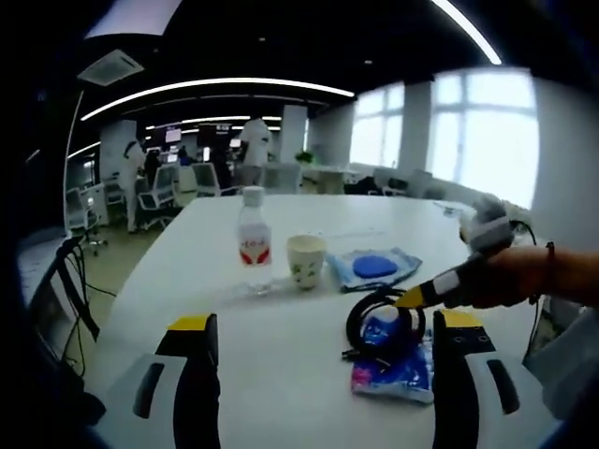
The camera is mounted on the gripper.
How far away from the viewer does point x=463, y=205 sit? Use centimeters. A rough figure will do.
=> 160 cm.
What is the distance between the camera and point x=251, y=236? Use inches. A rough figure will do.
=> 11 in.
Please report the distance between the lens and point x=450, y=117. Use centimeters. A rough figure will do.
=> 203 cm.
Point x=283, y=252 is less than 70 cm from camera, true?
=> Yes.
